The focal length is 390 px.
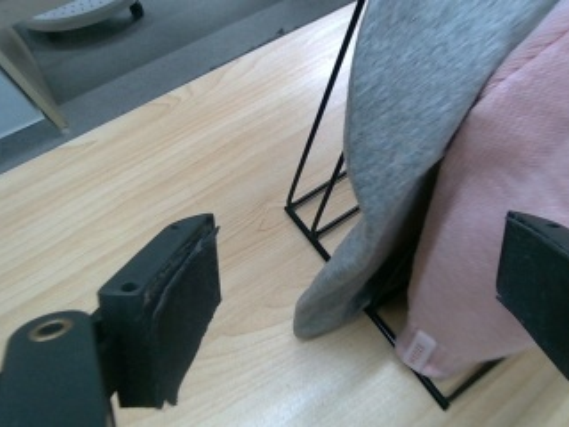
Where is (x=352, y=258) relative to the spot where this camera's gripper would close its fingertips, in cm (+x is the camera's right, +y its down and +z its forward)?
(0.6, 1.1, 3.5)

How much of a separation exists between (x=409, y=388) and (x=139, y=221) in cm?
21.6

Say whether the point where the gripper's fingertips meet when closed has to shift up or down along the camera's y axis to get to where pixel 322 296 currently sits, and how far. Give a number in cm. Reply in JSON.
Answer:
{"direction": "down", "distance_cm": 3.2}

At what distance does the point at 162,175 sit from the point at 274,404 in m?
0.194

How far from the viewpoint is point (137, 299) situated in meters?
0.064

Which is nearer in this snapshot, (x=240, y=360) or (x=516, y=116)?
(x=516, y=116)

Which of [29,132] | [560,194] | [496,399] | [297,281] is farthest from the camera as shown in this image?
[29,132]

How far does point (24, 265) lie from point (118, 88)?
48.65 inches

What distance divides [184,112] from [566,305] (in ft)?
1.103

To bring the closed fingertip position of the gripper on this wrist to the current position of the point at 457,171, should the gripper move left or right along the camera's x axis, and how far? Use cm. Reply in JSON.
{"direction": "right", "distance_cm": 4.0}

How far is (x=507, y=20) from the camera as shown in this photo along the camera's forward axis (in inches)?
4.11

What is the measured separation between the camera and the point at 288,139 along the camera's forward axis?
31.6 centimetres

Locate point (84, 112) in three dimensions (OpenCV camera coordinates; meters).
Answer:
(-0.655, -0.331, 1.318)

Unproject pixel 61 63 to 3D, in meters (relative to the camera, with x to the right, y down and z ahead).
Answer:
(-0.828, -0.561, 1.498)

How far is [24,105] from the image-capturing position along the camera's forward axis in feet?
3.892

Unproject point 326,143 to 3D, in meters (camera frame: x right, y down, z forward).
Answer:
(0.034, -0.056, 0.307)

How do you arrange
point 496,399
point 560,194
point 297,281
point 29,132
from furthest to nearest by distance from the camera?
point 29,132, point 297,281, point 496,399, point 560,194

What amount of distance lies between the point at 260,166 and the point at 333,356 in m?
0.155

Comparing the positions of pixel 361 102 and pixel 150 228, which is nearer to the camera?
pixel 361 102

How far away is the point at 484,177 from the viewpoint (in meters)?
0.123

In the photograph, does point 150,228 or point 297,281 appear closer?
point 297,281

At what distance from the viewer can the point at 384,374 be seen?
0.209m

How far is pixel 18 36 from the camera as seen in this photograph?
1.534 m

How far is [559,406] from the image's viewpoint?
18.6 centimetres

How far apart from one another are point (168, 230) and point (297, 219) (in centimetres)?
18.2

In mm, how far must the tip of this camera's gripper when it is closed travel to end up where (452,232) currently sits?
50

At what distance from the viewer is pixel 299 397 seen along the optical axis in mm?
210
